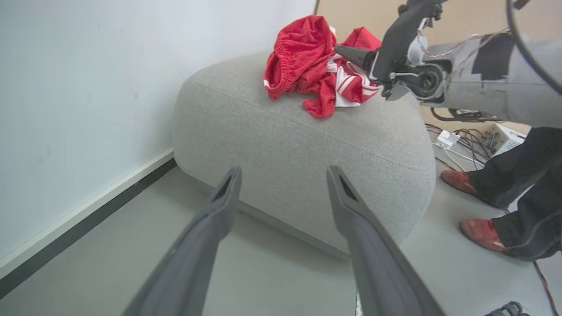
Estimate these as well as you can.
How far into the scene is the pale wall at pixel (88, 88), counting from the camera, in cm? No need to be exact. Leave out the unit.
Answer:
34
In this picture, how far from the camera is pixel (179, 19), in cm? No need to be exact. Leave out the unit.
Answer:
46
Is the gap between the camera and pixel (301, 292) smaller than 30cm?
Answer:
No.
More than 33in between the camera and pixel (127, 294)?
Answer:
No.
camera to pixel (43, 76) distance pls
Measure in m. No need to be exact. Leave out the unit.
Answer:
0.28
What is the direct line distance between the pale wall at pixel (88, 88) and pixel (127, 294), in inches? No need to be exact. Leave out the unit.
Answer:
14
